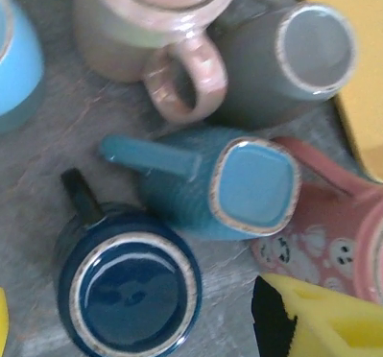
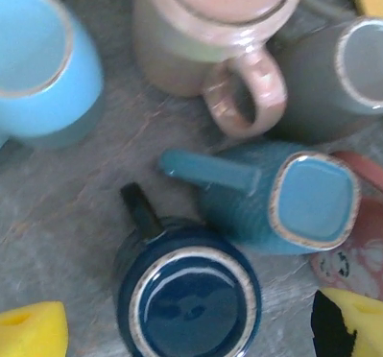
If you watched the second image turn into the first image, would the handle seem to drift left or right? left
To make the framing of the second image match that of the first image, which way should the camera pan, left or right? right
